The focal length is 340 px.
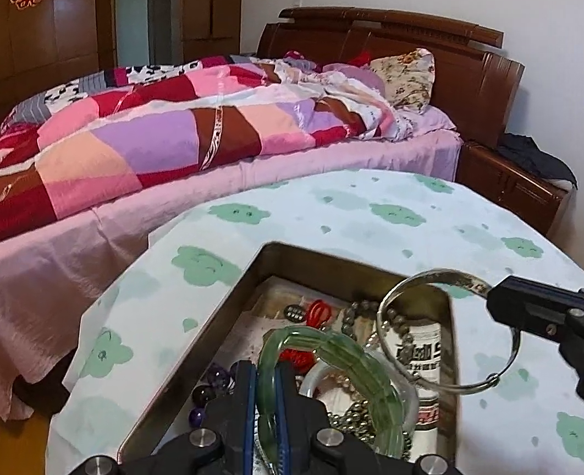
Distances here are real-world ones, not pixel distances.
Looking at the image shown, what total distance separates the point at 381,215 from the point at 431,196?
0.112 metres

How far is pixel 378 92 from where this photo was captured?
1442mm

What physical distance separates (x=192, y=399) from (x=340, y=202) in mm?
299

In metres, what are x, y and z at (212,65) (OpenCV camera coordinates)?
(-0.460, -1.081, 1.867)

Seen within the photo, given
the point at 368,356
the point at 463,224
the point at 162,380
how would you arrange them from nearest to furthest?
the point at 368,356 → the point at 162,380 → the point at 463,224

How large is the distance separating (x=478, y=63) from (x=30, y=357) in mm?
2055

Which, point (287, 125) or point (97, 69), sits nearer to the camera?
point (287, 125)

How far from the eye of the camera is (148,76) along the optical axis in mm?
1681

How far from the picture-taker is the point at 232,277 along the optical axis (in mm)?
283

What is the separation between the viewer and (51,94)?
132.9 cm

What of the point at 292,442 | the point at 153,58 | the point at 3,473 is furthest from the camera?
the point at 153,58

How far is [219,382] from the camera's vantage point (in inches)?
7.10

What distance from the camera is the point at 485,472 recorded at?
15.2 centimetres

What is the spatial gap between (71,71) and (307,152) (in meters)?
2.600

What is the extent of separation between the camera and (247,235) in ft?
1.095

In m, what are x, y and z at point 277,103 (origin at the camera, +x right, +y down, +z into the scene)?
(-0.041, -0.447, 1.064)

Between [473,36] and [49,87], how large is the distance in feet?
10.148

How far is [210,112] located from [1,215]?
23.36 inches

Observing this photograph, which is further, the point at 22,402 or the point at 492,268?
the point at 22,402

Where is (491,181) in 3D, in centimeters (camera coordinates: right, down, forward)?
(89.9, -27.6, 132.8)

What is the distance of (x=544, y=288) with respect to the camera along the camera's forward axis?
0.122 meters

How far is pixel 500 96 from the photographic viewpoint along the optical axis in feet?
4.224

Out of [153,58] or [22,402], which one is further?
[153,58]
